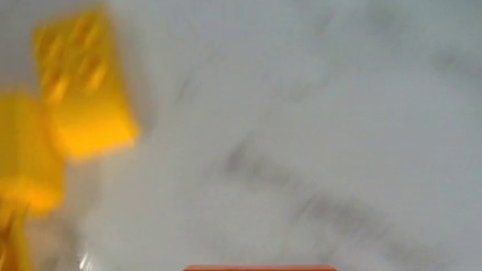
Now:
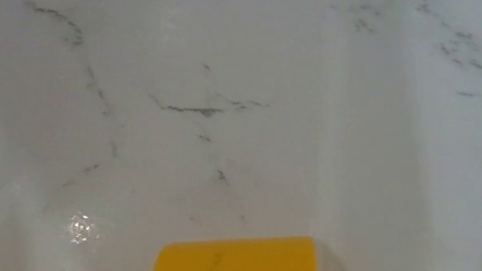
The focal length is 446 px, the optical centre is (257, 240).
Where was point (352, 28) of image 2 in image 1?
out of view
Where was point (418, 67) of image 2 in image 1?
out of view
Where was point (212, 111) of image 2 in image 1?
out of view
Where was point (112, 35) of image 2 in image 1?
out of view
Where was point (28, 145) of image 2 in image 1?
out of view
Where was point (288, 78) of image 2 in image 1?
out of view
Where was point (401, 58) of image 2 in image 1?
out of view
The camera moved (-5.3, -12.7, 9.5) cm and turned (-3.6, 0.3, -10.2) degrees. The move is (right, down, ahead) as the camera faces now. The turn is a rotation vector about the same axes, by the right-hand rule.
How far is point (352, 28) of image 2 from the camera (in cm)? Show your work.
Same point in image 1: out of view, so can't triangulate
Depth by eye ≈ 10.2 cm
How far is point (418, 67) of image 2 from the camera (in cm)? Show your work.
Same point in image 1: out of view, so can't triangulate
Depth by eye ≈ 10.0 cm
